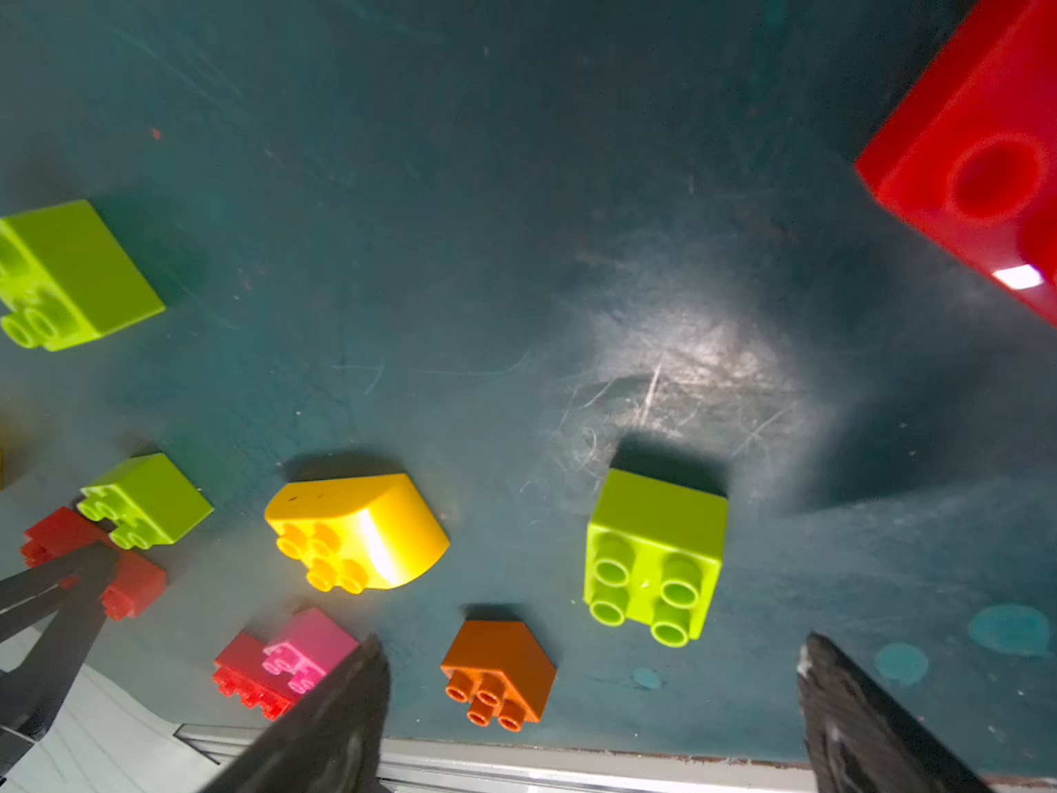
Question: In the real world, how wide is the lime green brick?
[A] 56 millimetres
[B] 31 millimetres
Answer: [B]

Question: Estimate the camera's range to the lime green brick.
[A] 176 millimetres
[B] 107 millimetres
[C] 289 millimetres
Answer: [B]

